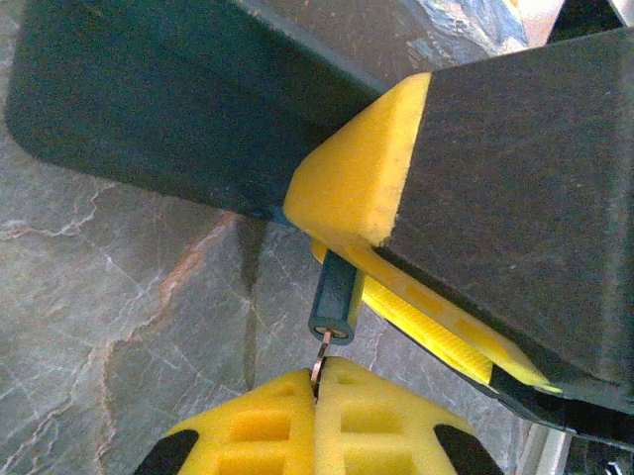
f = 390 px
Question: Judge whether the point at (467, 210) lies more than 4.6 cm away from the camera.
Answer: yes

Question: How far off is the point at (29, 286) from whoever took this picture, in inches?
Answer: approx. 3.6 in

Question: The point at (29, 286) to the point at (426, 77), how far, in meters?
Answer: approx. 0.100 m

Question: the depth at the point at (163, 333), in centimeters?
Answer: approx. 11.0 cm

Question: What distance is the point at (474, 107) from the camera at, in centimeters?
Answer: approx. 6.6 cm

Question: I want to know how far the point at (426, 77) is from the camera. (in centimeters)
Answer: approx. 7.2 cm

